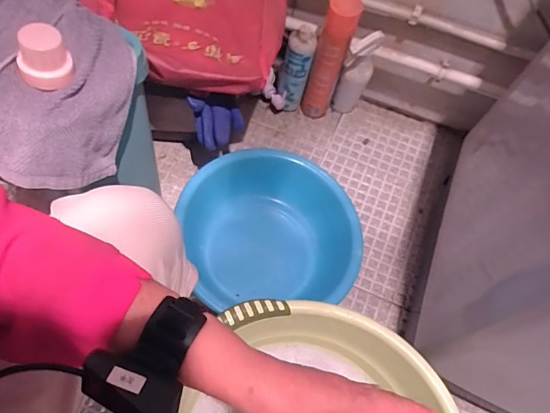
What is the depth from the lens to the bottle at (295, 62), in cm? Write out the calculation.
Edges: (307, 23), (284, 111)
Real span across the view ≈ 20.0 cm
Apparent span = √((307 − 284)² + (111 − 23)²) = 91 px
Focal length ≈ 410 px
Depth = focal length × real span ÷ apparent span = 410 × 20.0 ÷ 91 = 90.1 cm
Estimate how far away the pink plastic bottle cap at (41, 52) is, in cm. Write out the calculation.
Edges: (44, 23), (44, 90)
Real span across the view ≈ 7.9 cm
Apparent span = 90 − 23 = 67 px
Depth = focal length × real span ÷ apparent span = 410 × 7.9 ÷ 67 = 48.3 cm
